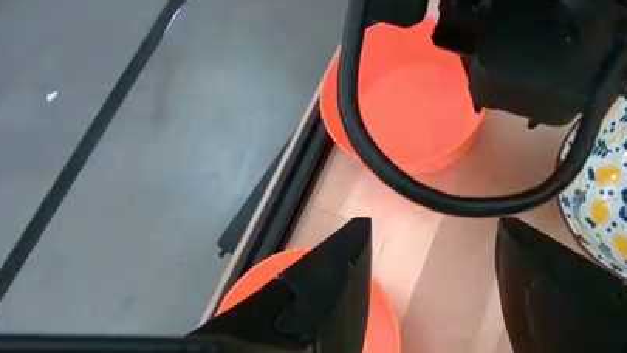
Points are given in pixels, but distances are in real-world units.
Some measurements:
[INFO] the point at [51, 236] / the point at [520, 28] distance: 1831 millimetres.
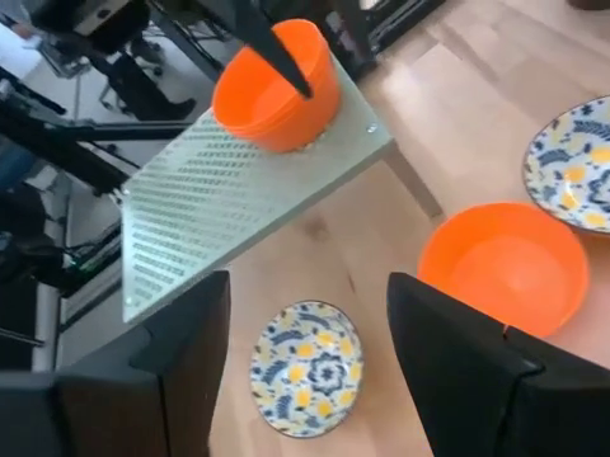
[INFO] the point at [436, 207] / the point at [336, 298] distance: 145 millimetres.
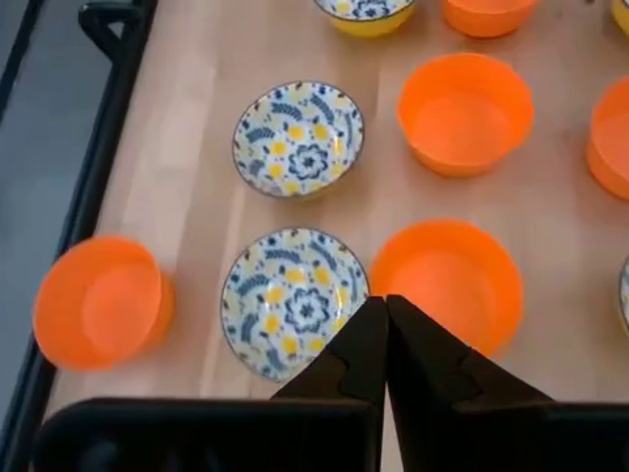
[INFO] the point at [226, 307] / the point at [608, 67] distance: 442 millimetres.
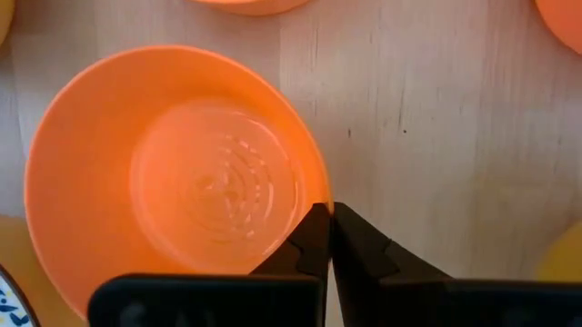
[INFO] the point at [467, 230] / the point at [410, 23] distance: 107 millimetres.
